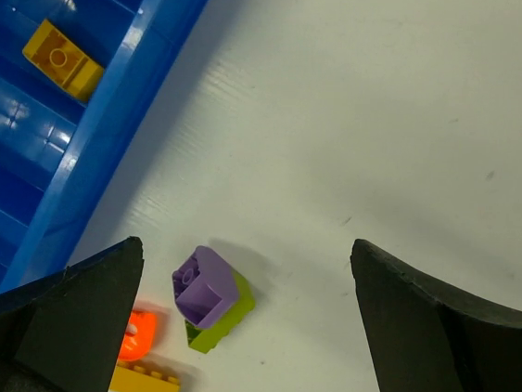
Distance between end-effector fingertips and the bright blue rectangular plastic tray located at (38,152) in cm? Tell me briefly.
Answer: 24.7 cm from the fingertips.
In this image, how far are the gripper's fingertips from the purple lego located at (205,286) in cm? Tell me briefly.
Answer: 12.9 cm from the fingertips.
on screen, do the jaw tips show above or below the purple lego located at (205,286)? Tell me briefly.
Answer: The jaw tips appear above the purple lego located at (205,286) in the photo.
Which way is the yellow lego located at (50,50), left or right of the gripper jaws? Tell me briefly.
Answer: Left.
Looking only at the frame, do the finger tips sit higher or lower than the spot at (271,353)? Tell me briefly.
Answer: The finger tips are higher in the frame.
